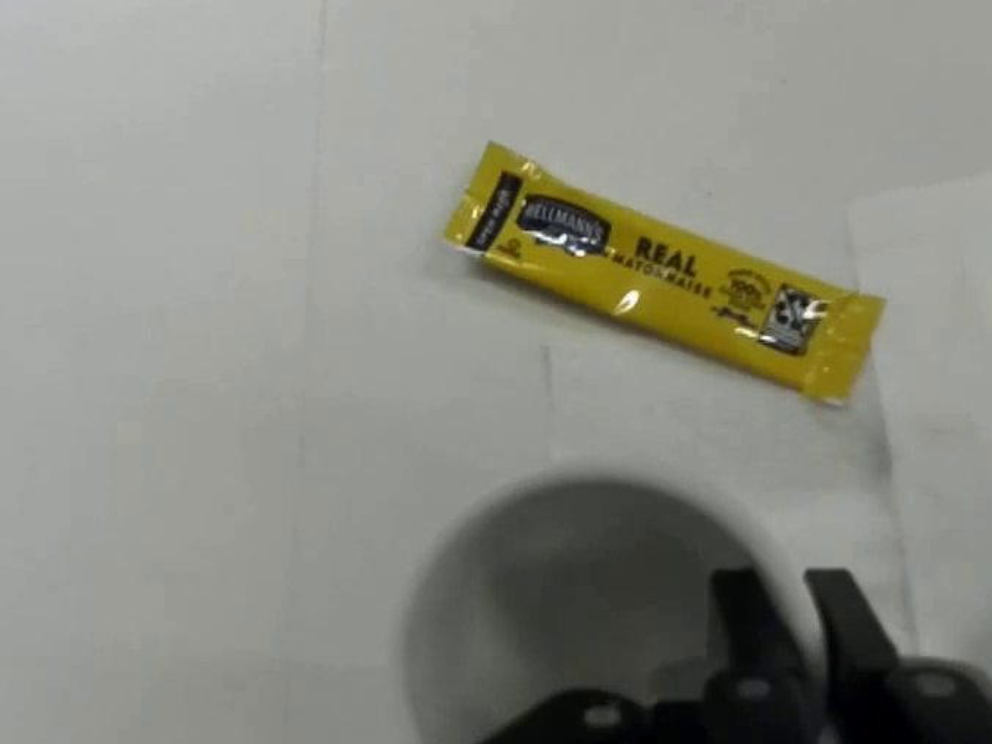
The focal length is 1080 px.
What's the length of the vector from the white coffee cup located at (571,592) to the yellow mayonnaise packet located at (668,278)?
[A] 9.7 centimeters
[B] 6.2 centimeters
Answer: [A]
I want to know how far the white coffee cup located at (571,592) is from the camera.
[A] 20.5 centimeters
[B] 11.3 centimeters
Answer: [A]
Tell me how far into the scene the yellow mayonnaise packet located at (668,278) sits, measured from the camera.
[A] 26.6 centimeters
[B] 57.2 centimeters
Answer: [A]
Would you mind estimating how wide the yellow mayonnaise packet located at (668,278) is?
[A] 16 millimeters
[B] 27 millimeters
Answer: [B]
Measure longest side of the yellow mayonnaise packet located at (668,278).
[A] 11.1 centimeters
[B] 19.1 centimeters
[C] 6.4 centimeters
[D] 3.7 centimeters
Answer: [A]
